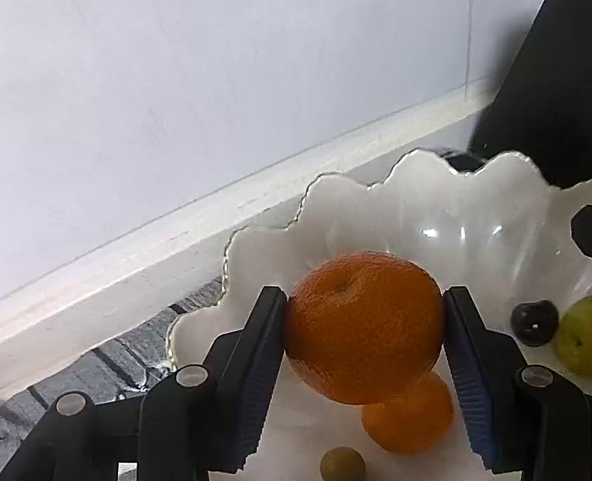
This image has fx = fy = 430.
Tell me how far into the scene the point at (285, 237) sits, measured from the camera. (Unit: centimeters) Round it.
24
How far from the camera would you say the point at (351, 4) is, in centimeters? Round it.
23
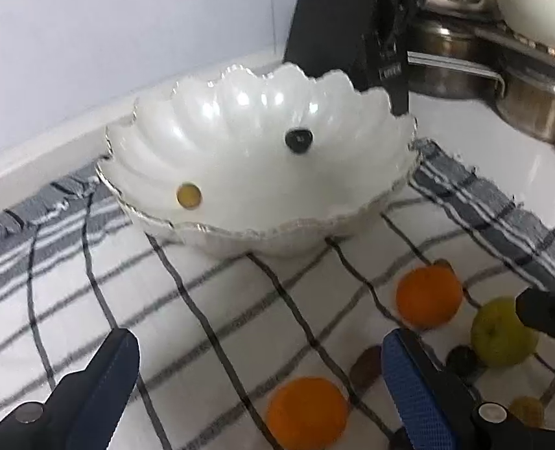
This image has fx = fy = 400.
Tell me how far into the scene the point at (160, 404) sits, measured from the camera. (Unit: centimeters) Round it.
23
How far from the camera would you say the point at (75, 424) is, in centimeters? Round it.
7
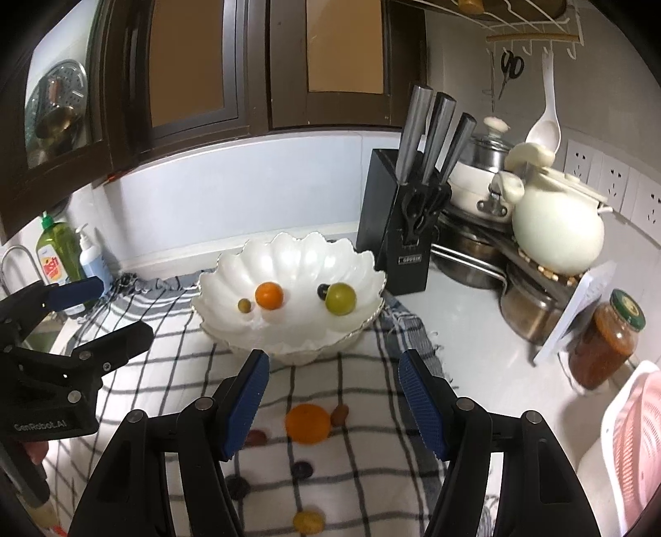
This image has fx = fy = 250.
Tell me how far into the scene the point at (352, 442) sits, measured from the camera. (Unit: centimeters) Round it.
23
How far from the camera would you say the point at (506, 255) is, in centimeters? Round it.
32
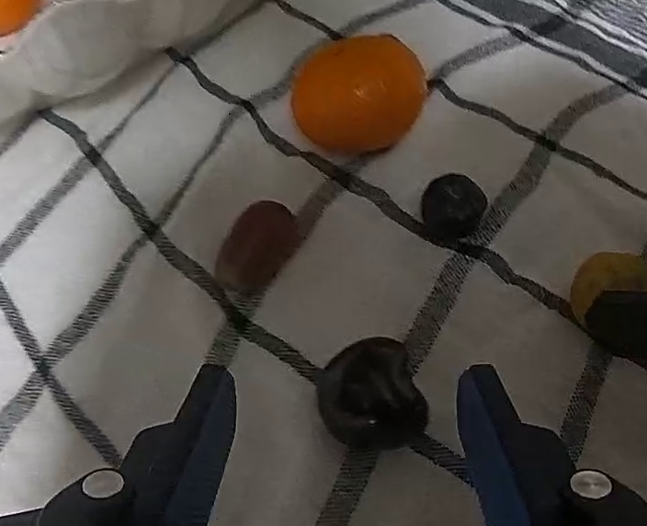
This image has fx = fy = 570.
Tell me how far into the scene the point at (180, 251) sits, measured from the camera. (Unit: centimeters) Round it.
18
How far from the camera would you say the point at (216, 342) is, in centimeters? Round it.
17
